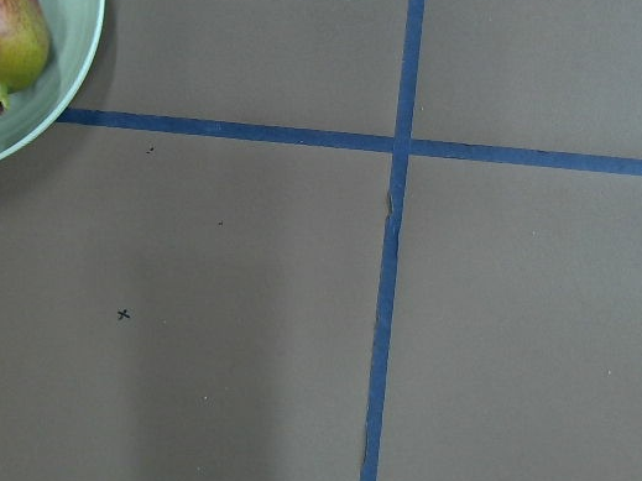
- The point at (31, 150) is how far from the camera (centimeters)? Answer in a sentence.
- The camera depth at the point at (31, 150) is 36.7 centimetres.
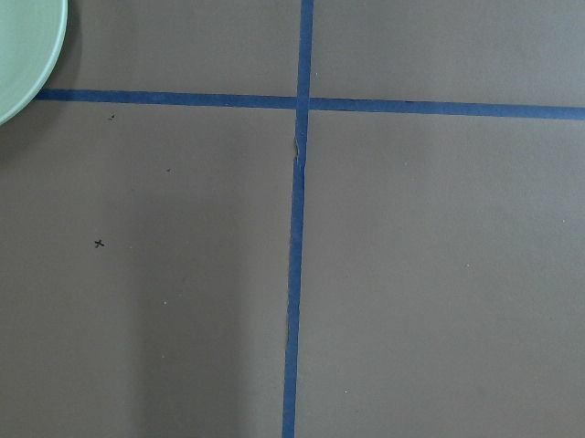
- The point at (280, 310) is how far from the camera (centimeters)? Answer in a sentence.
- The camera depth at the point at (280, 310) is 35.6 centimetres.
